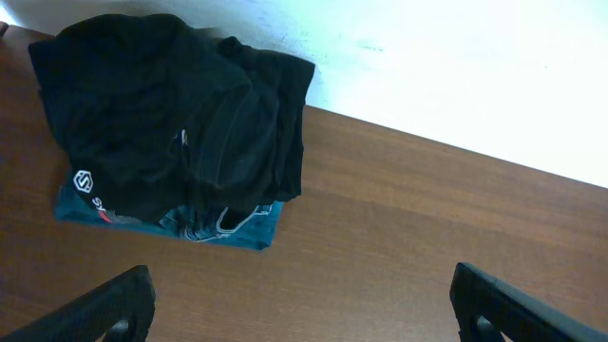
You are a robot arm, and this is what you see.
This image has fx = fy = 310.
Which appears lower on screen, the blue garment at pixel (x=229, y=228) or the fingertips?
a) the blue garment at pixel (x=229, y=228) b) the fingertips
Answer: b
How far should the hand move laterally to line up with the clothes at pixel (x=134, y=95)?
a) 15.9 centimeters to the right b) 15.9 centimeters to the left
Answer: b
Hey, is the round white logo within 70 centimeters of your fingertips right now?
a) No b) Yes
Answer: b
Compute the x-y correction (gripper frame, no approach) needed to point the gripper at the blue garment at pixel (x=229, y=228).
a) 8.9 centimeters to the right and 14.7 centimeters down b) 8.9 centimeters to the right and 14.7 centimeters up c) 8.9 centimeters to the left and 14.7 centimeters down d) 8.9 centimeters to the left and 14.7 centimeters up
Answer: c
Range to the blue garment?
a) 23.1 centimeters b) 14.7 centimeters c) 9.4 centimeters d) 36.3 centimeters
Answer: d
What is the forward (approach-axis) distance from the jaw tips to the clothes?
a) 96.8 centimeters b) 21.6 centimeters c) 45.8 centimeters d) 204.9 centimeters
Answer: b
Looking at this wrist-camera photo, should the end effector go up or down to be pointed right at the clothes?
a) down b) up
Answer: b
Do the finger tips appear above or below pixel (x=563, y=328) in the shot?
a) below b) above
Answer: b
